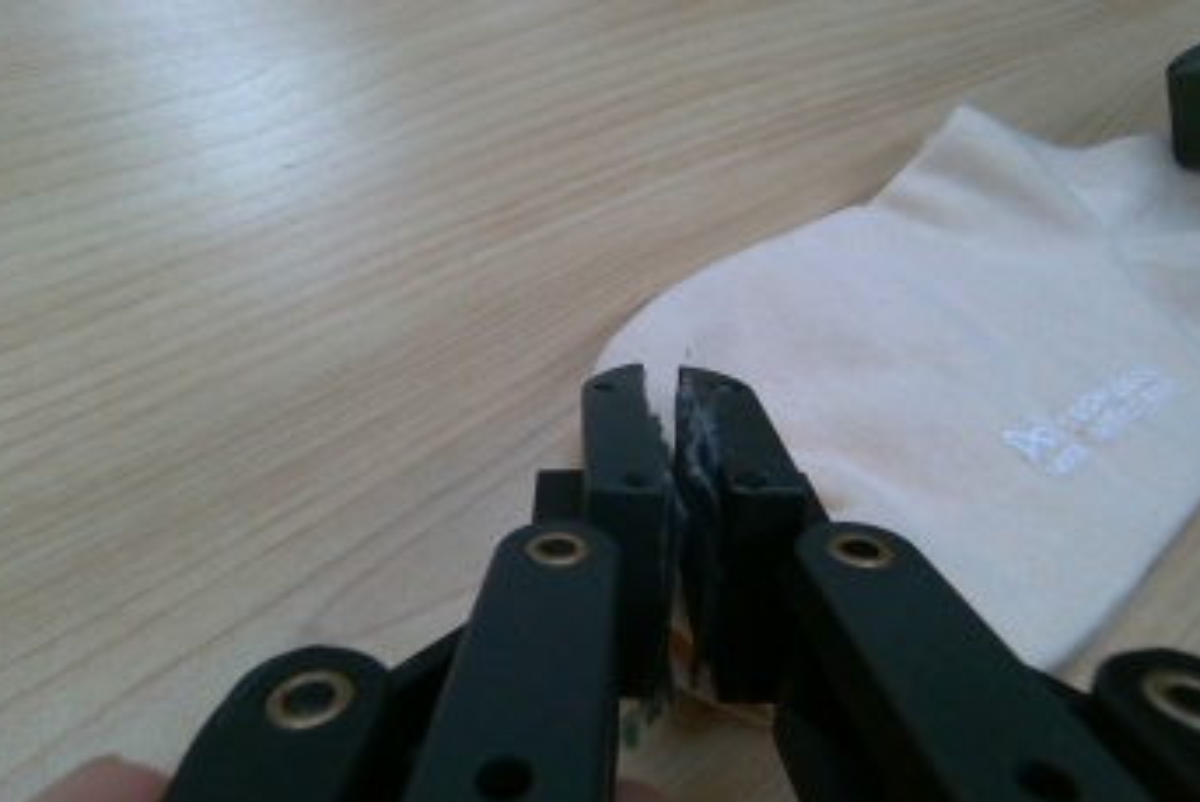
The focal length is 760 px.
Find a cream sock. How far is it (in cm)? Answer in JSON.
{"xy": [967, 390], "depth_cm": 12.7}
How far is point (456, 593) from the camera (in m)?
0.12
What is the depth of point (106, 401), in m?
0.12
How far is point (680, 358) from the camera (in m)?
0.12
